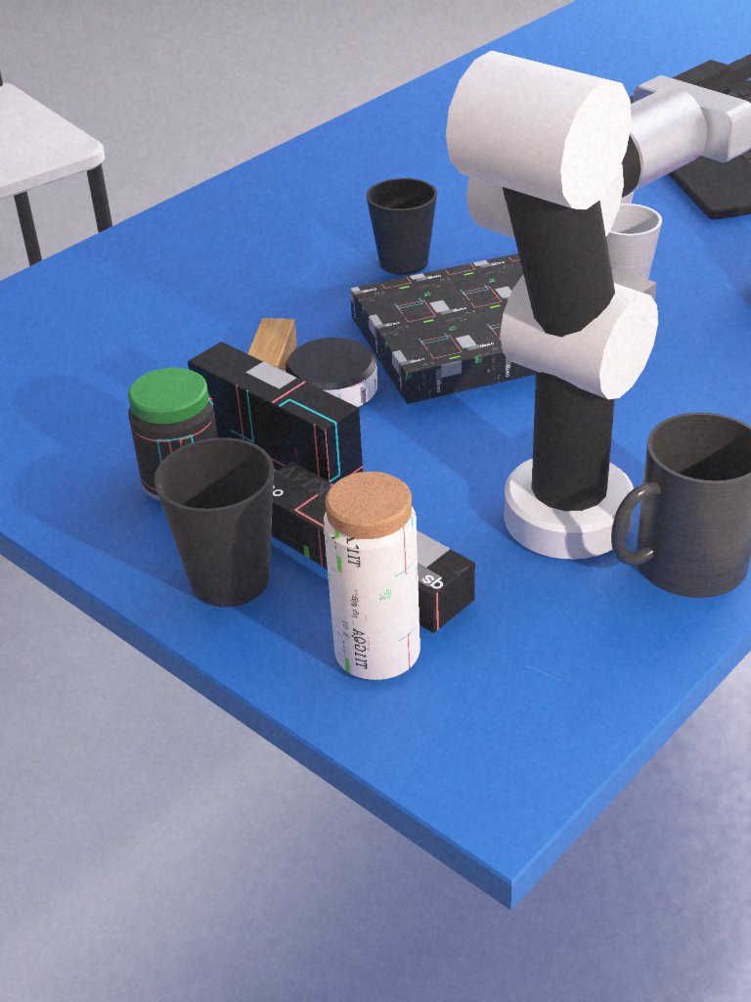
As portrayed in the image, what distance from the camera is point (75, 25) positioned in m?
4.117

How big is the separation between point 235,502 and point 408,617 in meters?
0.195

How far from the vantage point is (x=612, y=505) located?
1.071 m

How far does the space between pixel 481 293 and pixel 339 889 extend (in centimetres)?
78.2

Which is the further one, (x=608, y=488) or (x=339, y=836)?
(x=339, y=836)

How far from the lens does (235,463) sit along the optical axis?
1048mm

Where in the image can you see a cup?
(402, 226)

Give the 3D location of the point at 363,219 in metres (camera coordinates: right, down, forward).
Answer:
(-0.014, -0.320, 1.540)

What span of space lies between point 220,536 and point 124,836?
2.924 feet

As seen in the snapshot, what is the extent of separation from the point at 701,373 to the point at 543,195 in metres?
0.484

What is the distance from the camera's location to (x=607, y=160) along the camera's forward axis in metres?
0.845

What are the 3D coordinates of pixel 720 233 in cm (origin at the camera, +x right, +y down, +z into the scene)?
(37.7, -29.2, 147.9)

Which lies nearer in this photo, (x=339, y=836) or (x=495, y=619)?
(x=495, y=619)

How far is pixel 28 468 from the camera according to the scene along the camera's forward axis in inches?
47.26

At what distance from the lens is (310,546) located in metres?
1.078

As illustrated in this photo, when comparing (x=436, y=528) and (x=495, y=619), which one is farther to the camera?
(x=436, y=528)

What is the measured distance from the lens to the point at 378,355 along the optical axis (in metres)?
1.307

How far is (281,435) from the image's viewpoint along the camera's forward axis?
1132 millimetres

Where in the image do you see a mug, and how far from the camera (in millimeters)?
[690, 513], 986 millimeters
